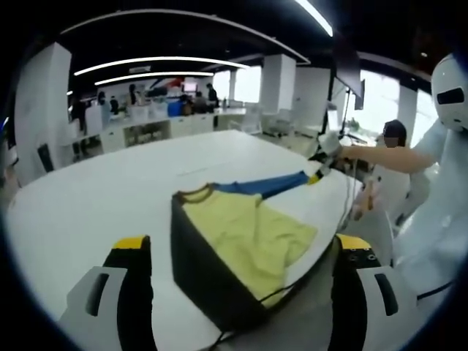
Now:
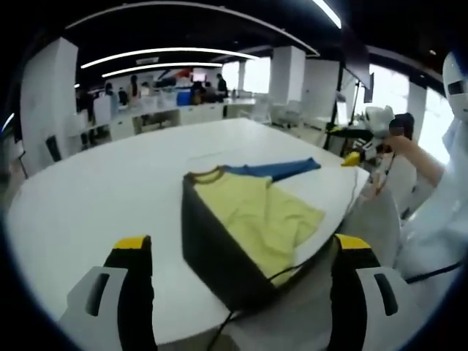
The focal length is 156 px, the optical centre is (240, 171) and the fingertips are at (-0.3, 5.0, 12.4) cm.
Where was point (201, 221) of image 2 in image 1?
[189, 242]
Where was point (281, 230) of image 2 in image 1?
[272, 250]
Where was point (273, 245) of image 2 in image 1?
[263, 266]
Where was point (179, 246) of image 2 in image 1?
[169, 266]
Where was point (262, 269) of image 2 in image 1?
[252, 291]
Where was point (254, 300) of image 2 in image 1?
[244, 322]
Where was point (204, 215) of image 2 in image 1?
[192, 236]
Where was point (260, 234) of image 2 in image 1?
[250, 255]
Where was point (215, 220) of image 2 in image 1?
[203, 241]
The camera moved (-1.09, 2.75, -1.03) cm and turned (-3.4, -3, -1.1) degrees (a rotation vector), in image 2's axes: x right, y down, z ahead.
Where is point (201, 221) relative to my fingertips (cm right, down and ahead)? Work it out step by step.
Match in image 1: (189, 242)
Lens distortion: too large to triangulate
Depth ≈ 34.4 cm
Right of the camera ≈ -9.0 cm
Down from the camera ≈ 11.7 cm
From the fingertips = (right, down, depth) − fingertips = (-9.0, 11.7, 34.4) − (-0.3, 5.0, 12.4) = (-8.7, 6.7, 22.0) cm
Would closing now pinch that exact spot? no
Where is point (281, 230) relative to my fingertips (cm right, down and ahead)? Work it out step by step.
Match in image 1: (272, 250)
Lens distortion: too large to triangulate
Depth ≈ 33.8 cm
Right of the camera ≈ 9.9 cm
Down from the camera ≈ 14.0 cm
From the fingertips = (right, down, depth) − fingertips = (9.9, 14.0, 33.8) − (-0.3, 5.0, 12.4) = (10.2, 9.0, 21.4) cm
Would closing now pinch that exact spot? no
